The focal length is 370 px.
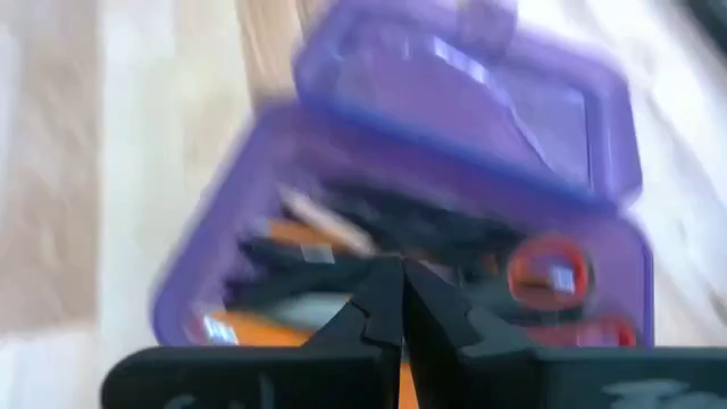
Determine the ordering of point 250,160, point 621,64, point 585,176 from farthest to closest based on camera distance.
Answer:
point 621,64, point 585,176, point 250,160

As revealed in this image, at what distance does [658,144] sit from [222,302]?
1.031ft

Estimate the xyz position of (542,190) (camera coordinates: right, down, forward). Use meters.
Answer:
(0.112, -0.010, 0.232)

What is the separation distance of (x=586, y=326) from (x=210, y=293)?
0.18 metres

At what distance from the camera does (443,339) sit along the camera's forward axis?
0.07 m

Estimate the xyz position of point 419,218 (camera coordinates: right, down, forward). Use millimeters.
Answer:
(32, 7, 212)

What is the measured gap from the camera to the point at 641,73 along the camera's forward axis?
29.8 centimetres

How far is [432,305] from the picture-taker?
7.4cm

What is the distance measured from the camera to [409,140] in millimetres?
235

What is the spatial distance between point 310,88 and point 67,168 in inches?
5.81

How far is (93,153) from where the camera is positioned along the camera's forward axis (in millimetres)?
207

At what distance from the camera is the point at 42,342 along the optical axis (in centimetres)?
16.8

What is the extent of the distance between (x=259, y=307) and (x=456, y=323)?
134mm

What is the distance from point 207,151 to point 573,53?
28.8 cm

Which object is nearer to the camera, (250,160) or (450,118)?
(250,160)

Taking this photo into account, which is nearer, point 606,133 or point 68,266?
point 68,266

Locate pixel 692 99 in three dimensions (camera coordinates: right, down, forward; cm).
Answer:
(26.3, -8.6, 29.4)

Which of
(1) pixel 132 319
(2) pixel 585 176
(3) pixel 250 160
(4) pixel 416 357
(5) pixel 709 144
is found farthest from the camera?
(5) pixel 709 144

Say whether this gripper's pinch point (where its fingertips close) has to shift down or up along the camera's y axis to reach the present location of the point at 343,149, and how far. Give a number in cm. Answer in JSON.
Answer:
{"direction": "up", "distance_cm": 5.4}

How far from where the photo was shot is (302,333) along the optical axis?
17.4 cm

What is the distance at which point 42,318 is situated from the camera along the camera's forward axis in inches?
6.79

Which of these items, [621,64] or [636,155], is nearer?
[636,155]

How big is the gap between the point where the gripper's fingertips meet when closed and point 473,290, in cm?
9.1

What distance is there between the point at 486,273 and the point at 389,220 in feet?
0.19

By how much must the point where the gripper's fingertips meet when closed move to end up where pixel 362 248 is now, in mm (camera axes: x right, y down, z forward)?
(-11, 4, 90)

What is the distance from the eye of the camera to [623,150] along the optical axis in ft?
0.86

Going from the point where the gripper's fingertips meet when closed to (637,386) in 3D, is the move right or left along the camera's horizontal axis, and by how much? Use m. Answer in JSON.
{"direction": "right", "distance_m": 0.016}
